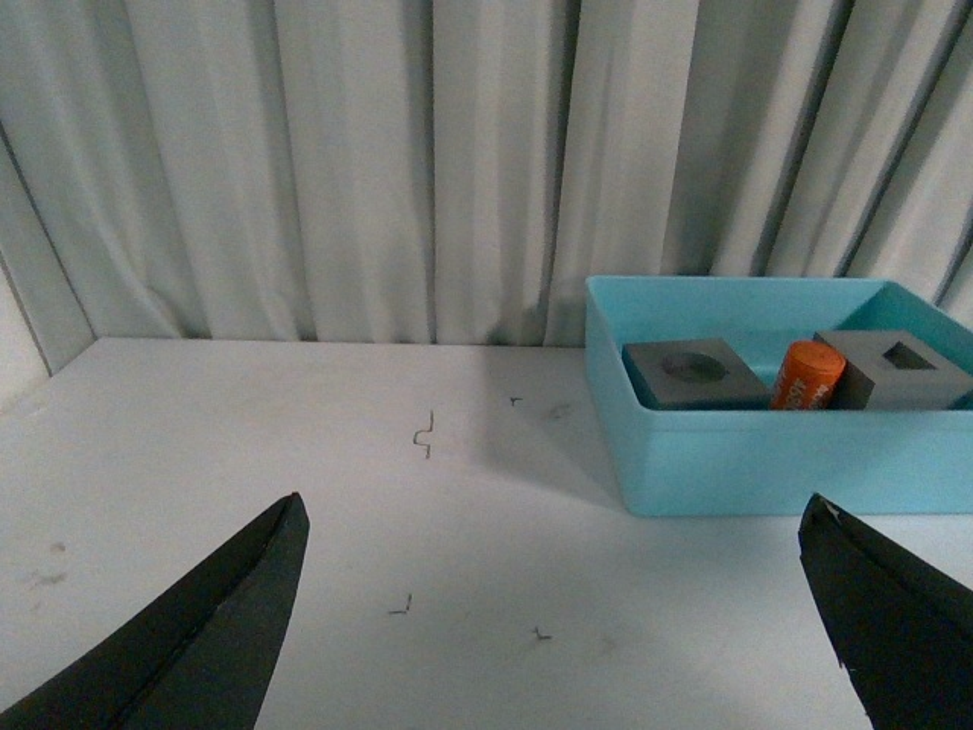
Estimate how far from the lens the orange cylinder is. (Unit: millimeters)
471

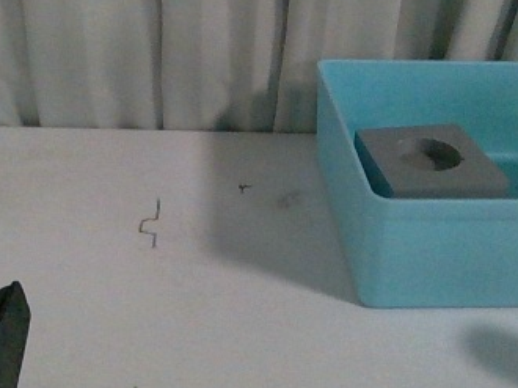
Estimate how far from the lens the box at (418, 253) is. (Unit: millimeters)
428

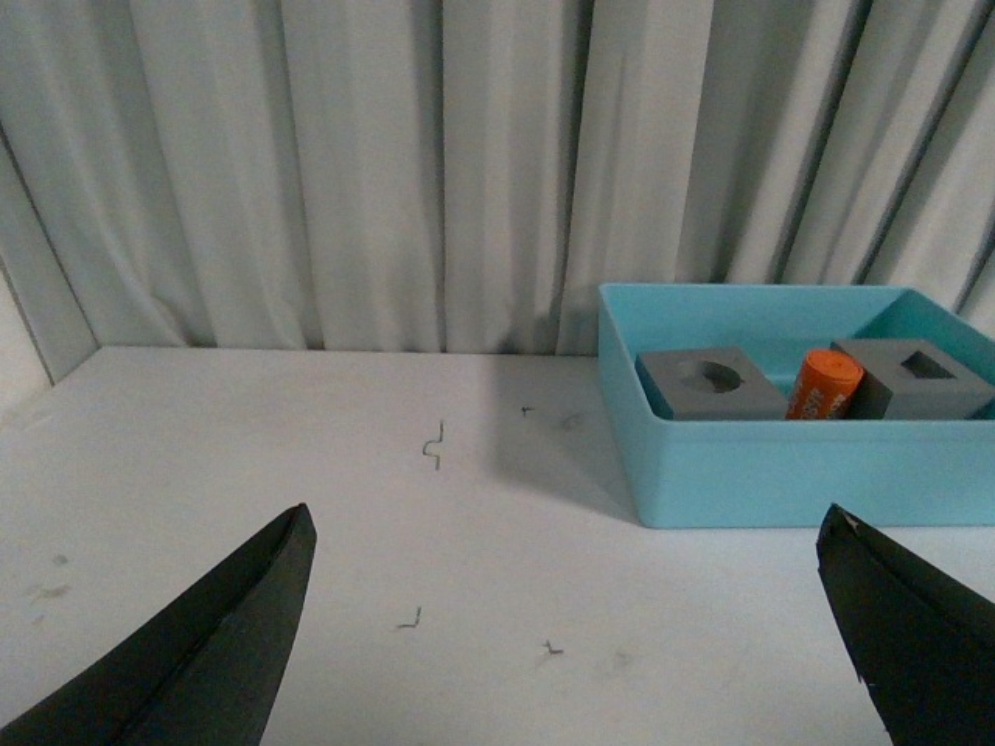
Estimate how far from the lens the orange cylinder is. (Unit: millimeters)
473

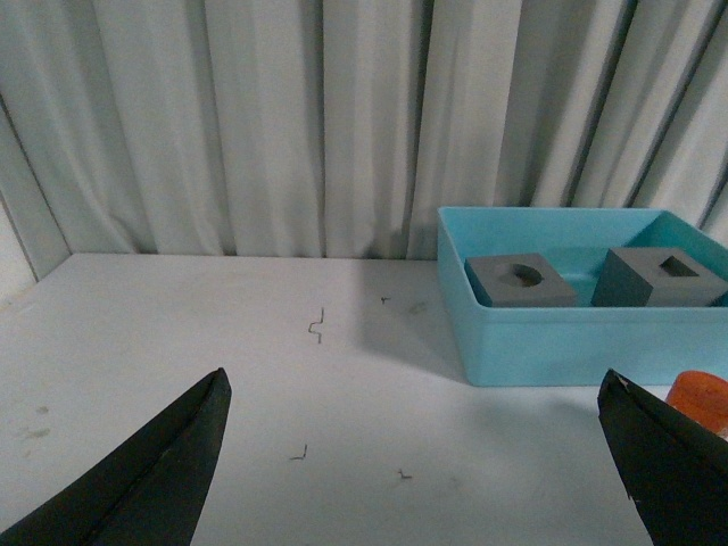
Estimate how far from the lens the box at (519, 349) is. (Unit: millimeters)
430

